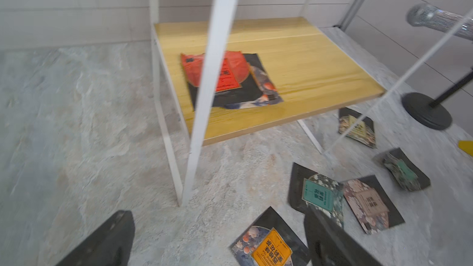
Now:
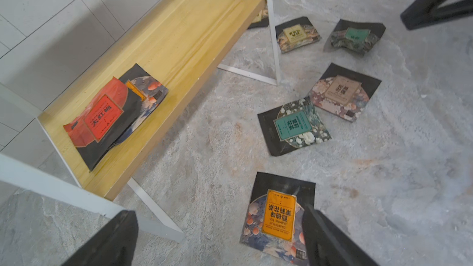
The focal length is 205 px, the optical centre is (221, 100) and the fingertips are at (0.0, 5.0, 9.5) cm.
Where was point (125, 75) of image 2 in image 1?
[245, 56]
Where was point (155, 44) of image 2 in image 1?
[276, 50]
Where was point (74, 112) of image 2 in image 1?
[189, 48]
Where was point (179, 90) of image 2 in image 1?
[289, 107]
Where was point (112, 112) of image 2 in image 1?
[229, 79]
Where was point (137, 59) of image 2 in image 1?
[257, 50]
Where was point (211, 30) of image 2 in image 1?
[329, 81]
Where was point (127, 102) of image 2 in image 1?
[245, 82]
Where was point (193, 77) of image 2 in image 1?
[303, 107]
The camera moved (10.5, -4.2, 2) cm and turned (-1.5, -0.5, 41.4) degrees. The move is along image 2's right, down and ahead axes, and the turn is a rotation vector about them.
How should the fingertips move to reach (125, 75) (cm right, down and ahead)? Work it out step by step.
In image 1: (245, 56)
Lens distortion: small
With the camera's turn undone = (245, 56) rotated by (1.5, 0.5, -41.4) degrees = (210, 45)
Shift in x = 210 - 125 = 85 px
Pixels from centre = 210 - 221 = -11 px
Depth = (focal length * move right - pixels from centre * move ahead) / shift = (205 * 10.5 - (-11) * 2) / 85 = (2152.5 - (-22)) / 85 = 2174.5 / 85 = 25.6 cm
Right of the camera ~ -11.8 cm
Down from the camera ~ -2.9 cm
Offset = (right, down, depth) - fingertips = (-11.8, -2.9, 25.6) - (0.0, 5.0, 9.5) = (-11.8, -7.9, 16.1) cm
Is that point where the fingertips would close? no
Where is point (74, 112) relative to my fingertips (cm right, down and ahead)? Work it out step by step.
In image 1: (189, 48)
Lens distortion: small
With the camera's turn undone = (189, 48) rotated by (1.5, 0.5, -41.4) degrees = (162, 77)
Shift in x = 162 - 74 = 88 px
Pixels from centre = 162 - 221 = -59 px
Depth = (focal length * move right - pixels from centre * move ahead) / shift = (205 * 10.5 - (-59) * 2) / 88 = (2152.5 - (-118)) / 88 = 2270.5 / 88 = 25.8 cm
Right of the camera = (x - centre x) * depth / focal length = (74 - 221) * 25.8 / 205 = -18.5 cm
Down from the camera = (y - centre y) * depth / focal length = (112 - 100) * 25.8 / 205 = 1.5 cm
Offset = (right, down, depth) - fingertips = (-18.5, 1.5, 25.8) - (0.0, 5.0, 9.5) = (-18.5, -3.5, 16.3) cm
Is that point where the fingertips would close? no
